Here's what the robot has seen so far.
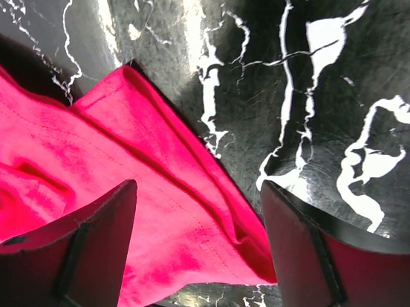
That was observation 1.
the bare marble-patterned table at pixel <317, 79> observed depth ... 0.12 m
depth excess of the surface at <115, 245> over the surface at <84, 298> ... 0.03 m
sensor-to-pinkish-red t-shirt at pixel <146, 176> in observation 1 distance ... 0.17 m
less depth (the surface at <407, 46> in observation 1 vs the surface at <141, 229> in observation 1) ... the surface at <407, 46> in observation 1
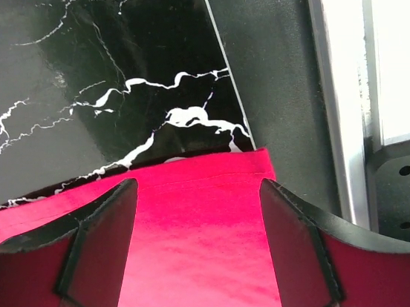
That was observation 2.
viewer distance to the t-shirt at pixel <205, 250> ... 0.20 m
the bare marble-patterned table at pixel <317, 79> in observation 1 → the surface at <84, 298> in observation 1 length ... 0.11 m
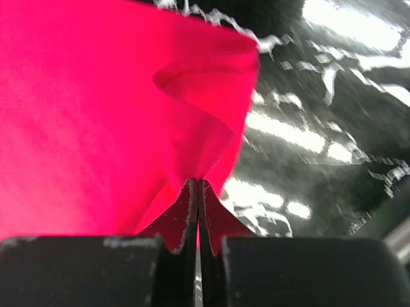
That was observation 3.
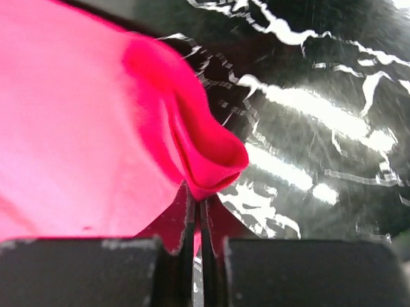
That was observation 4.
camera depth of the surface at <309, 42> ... 0.14 m
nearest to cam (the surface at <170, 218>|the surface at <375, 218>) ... the surface at <170, 218>
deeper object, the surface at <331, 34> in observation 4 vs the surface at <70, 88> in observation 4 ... the surface at <70, 88> in observation 4
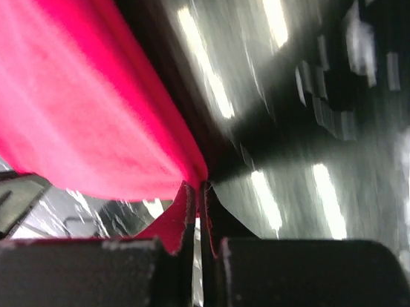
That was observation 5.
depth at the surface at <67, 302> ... 0.03 m
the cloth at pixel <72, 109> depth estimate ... 0.15 m
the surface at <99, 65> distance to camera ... 0.11 m
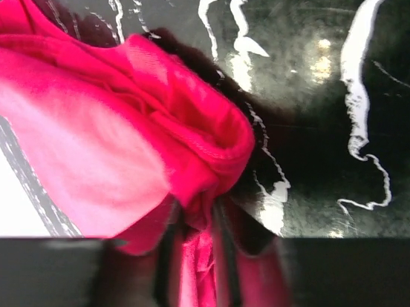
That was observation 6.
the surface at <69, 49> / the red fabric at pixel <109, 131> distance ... 0.07 m
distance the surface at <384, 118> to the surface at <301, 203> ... 0.05 m
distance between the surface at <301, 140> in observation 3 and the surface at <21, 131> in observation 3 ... 0.23 m
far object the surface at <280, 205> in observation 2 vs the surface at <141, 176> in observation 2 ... the surface at <141, 176> in observation 2
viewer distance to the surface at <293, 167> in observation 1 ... 0.15 m
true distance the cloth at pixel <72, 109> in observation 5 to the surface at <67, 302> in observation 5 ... 0.14 m
